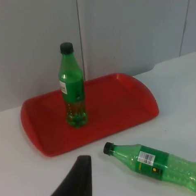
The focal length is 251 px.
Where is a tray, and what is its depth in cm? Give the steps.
Position in the image: (120, 102)
Edge pixels: (26, 133), (148, 89)
Apparent span = √((148 - 26)² + (133 - 89)²) = 130 px
Real span ≈ 38.6 cm
Depth = focal length × real span / apparent span = 251 × 38.6 / 130 = 74.5 cm
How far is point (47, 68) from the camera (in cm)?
75.6
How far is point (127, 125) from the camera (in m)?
0.692
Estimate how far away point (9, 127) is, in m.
0.714
